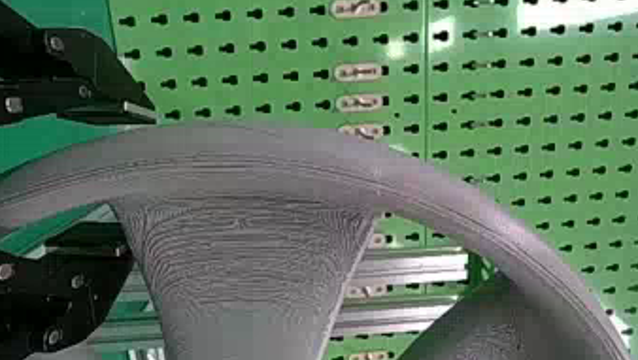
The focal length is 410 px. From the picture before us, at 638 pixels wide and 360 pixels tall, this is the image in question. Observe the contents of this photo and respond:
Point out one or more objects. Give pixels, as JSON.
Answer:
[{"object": "gray wheel", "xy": [242, 149]}]

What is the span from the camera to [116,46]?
25.30 inches

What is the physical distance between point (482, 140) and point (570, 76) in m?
0.18

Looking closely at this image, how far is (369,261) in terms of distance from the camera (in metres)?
0.34

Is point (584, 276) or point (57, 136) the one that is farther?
point (584, 276)

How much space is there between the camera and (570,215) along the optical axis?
75.8 centimetres

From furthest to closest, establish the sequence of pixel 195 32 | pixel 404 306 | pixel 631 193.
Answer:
1. pixel 631 193
2. pixel 195 32
3. pixel 404 306

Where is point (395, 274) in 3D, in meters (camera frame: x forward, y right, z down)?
(0.345, 0.065, 0.080)

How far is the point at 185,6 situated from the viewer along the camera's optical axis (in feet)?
2.09

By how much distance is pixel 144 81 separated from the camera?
0.66 metres

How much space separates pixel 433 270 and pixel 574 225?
56.9 cm

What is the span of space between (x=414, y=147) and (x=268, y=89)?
0.27 meters

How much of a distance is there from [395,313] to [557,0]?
623 millimetres

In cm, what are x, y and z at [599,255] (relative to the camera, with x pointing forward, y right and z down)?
(78.1, 54.1, 14.6)

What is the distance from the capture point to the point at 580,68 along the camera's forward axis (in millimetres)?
695

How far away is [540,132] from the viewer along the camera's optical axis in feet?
2.35

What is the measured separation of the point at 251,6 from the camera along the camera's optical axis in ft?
2.10
